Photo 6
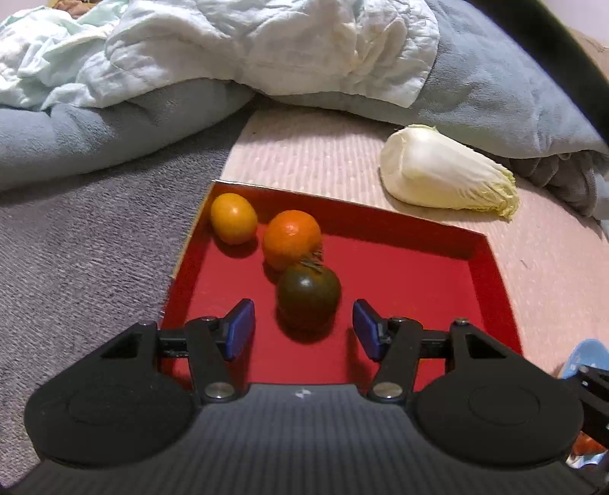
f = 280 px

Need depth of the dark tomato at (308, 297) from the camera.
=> 15.3cm
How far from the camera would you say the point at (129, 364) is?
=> 6.4cm
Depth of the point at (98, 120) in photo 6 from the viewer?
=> 19.5cm
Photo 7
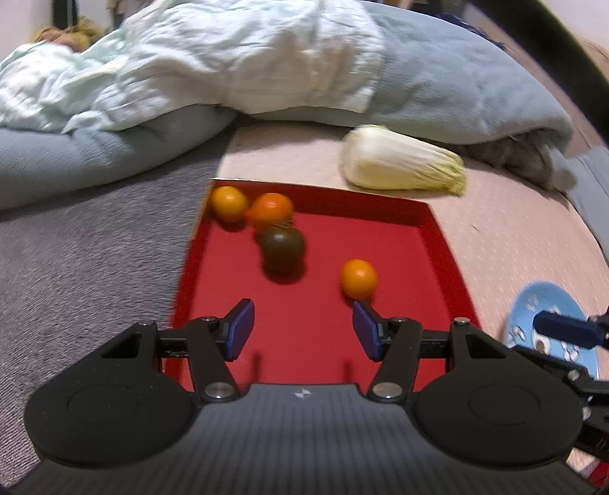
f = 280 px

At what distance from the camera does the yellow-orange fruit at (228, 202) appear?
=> 26.1cm
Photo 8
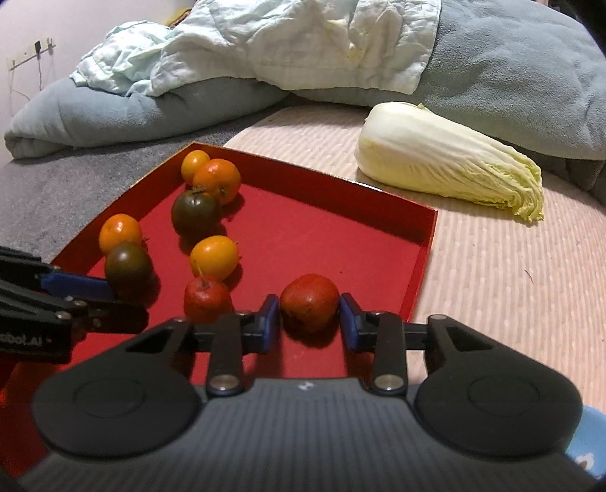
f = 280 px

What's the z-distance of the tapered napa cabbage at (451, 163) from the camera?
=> 21.5cm
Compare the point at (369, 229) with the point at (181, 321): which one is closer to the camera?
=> The point at (181, 321)
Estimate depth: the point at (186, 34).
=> 26.7cm
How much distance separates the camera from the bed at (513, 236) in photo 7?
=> 34.5cm
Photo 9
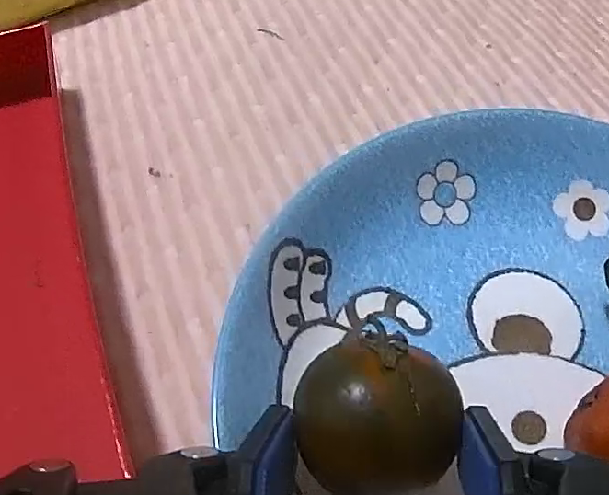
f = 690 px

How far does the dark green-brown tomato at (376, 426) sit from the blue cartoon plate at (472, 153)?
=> 11.6cm
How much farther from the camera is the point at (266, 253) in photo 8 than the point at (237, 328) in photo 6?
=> 9.6cm
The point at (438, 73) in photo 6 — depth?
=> 27.4cm
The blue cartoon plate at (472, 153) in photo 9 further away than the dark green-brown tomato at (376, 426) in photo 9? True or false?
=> True
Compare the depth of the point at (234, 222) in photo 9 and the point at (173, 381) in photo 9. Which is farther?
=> The point at (234, 222) in photo 9
